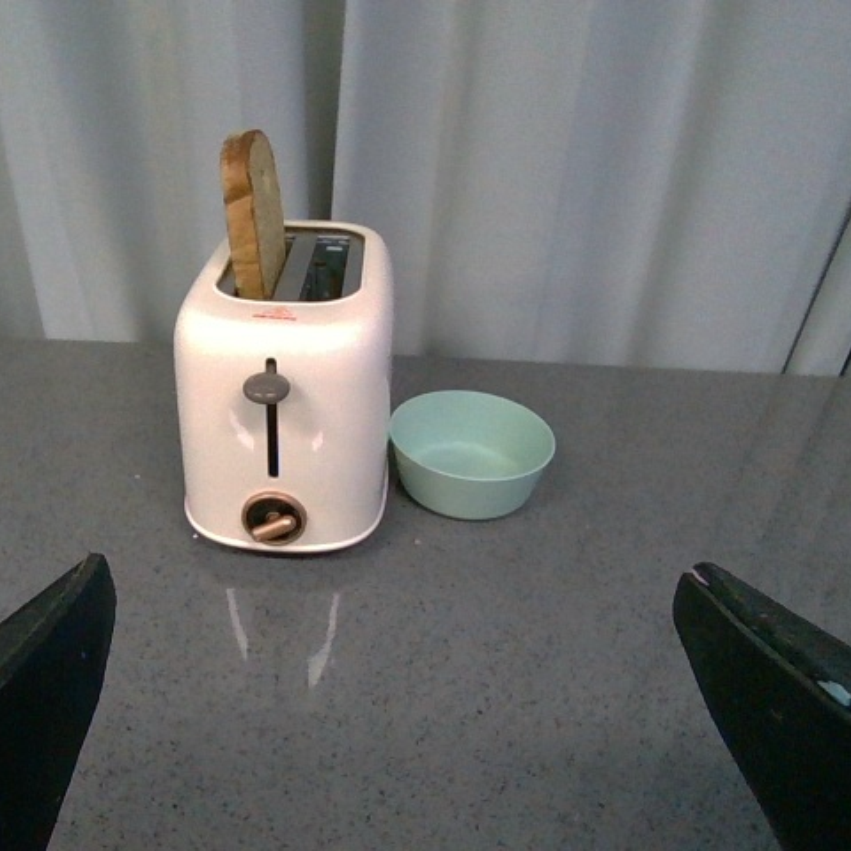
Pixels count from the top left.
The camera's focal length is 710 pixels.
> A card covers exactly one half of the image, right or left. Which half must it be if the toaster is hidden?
Left
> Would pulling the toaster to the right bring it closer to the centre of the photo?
Yes
